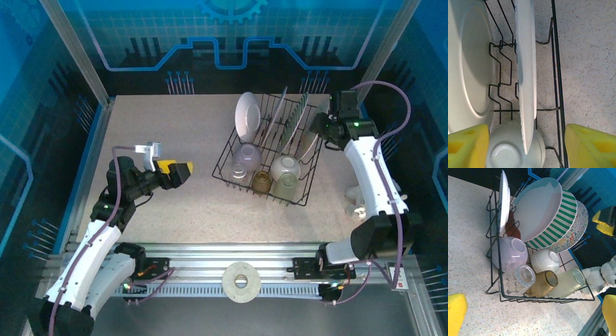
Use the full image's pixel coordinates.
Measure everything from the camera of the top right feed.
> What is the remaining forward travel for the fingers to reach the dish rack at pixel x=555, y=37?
0.170 m
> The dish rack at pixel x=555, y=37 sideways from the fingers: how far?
right: 0.045 m
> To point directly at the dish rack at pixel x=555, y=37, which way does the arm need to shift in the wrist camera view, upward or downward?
up
